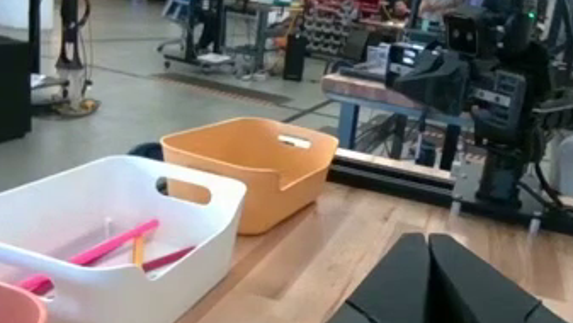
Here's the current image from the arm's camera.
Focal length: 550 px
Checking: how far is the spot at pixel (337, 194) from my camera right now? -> 2.4 feet
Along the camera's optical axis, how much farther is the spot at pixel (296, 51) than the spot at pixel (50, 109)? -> 4.2 feet
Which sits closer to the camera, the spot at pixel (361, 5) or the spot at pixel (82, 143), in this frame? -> The spot at pixel (82, 143)
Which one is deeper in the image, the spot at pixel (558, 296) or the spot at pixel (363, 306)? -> The spot at pixel (558, 296)
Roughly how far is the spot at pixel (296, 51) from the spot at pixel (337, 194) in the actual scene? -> 15.5 feet
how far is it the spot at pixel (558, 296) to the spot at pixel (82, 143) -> 10.9 feet
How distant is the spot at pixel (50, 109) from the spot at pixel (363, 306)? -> 14.1 feet
